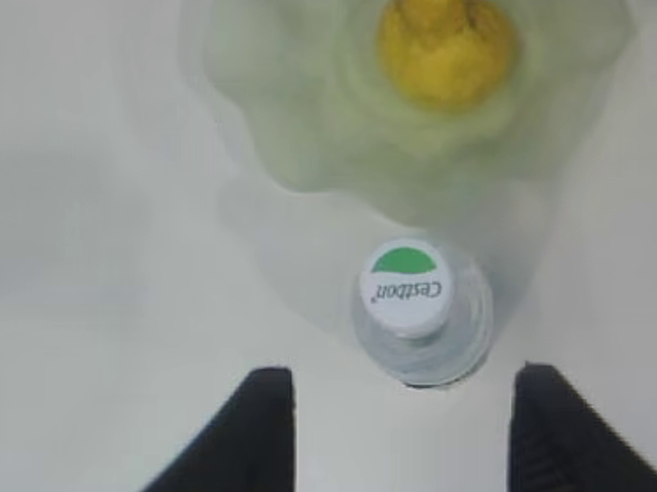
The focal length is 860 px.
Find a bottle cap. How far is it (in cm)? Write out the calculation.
Location: (408, 274)
Edges: (406, 239), (406, 338)
Size in the image = 338 - 239 = 99 px
Real size: about 3.3 cm
Distance = focal length * real size / size in the image = 860 * 3.3 / 99 = 28.7 cm
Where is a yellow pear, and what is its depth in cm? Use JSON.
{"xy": [443, 41], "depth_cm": 42.6}
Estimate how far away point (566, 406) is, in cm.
10.4
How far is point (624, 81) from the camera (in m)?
0.480
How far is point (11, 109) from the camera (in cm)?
51.5
